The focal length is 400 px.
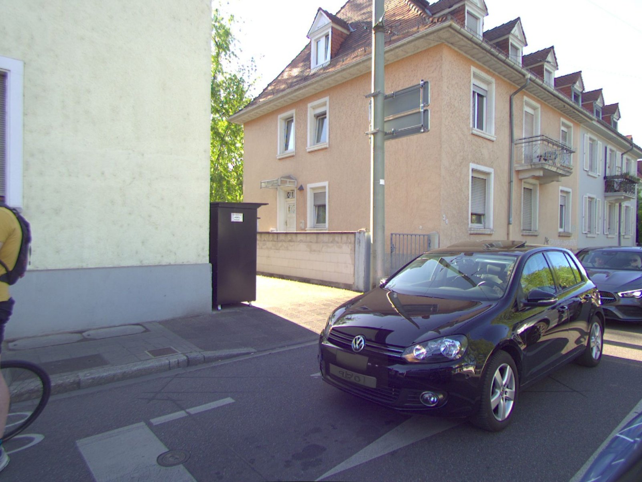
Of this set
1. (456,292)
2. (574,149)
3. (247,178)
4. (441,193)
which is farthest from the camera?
(247,178)

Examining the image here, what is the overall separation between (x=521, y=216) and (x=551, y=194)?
3.24 metres

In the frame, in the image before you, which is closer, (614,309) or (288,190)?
(614,309)

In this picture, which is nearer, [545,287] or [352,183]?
[545,287]

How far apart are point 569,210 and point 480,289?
18274 millimetres

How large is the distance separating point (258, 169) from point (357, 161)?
6794mm

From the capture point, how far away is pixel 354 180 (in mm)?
14880

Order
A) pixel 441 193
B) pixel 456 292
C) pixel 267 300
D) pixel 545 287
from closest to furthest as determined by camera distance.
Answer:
pixel 545 287 < pixel 456 292 < pixel 267 300 < pixel 441 193

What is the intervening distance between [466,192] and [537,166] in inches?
173

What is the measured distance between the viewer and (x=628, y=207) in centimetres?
2663

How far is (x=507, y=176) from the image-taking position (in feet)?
49.6

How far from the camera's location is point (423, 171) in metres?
12.7

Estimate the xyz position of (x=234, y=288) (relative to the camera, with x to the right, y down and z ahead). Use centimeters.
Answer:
(-165, 88, 757)

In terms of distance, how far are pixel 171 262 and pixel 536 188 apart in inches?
630

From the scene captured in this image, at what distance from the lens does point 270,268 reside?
1303 cm

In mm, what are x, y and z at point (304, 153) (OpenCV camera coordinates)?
(-726, -3630, 17095)

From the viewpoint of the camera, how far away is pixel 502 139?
14.8 m

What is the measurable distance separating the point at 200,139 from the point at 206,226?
4.92 feet

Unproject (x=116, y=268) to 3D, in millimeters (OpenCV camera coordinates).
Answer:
(-3178, 415, 6089)

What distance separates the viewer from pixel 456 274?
17.5ft

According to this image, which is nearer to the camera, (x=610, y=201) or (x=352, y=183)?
(x=352, y=183)

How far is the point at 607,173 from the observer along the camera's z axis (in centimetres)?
2374

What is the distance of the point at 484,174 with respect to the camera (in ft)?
46.8
